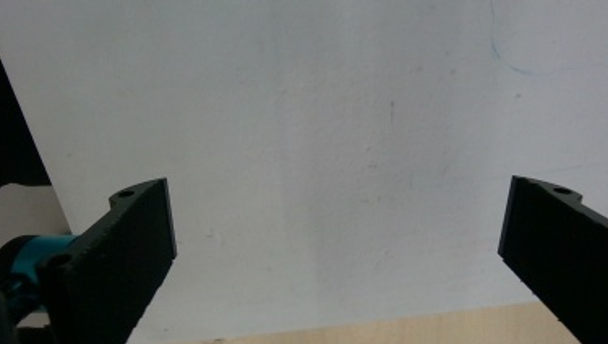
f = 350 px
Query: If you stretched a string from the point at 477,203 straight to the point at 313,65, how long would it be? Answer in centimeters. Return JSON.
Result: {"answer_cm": 15.9}
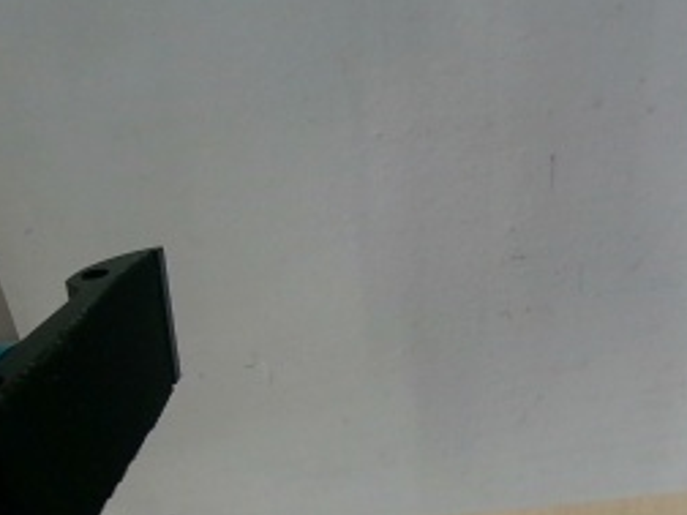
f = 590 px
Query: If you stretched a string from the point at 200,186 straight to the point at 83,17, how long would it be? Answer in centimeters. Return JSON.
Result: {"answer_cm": 7.4}
